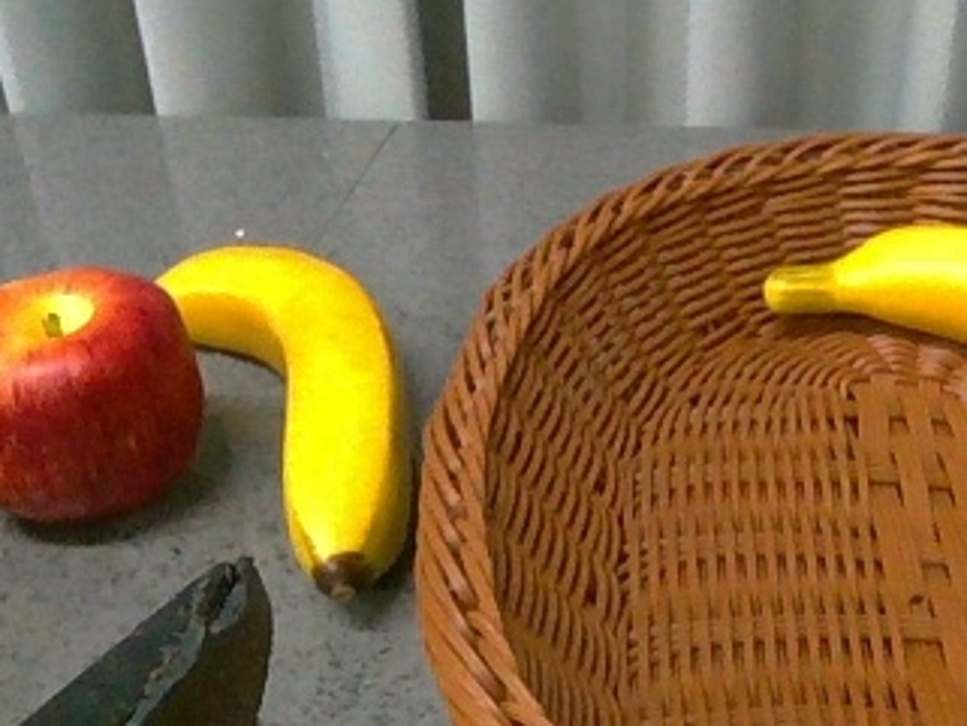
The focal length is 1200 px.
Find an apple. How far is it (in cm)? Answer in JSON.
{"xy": [64, 369], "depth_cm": 32.6}
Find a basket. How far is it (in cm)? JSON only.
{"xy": [769, 670], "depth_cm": 29.0}
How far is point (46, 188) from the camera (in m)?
0.564
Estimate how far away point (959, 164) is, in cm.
41.9
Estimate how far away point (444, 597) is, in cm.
23.2
